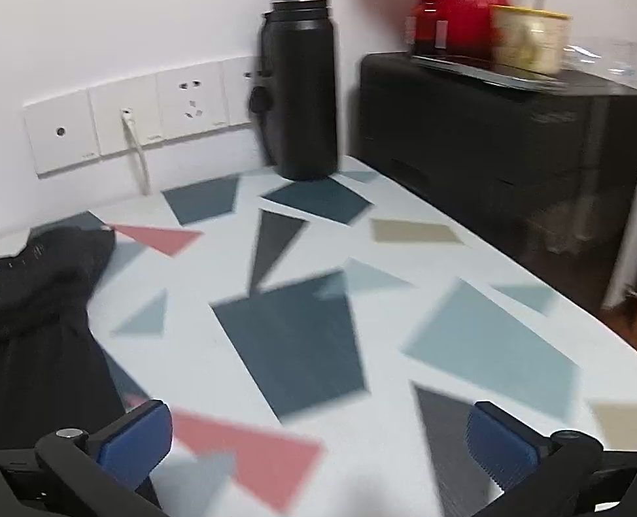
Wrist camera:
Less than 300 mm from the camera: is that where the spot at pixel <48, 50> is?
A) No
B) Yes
A

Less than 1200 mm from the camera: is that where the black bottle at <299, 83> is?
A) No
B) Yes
B

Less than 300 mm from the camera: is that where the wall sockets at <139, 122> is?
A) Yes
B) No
B

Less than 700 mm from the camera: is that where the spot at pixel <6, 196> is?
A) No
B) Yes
B

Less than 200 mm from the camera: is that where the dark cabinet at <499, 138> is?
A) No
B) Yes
A

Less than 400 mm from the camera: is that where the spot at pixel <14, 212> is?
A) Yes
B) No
B

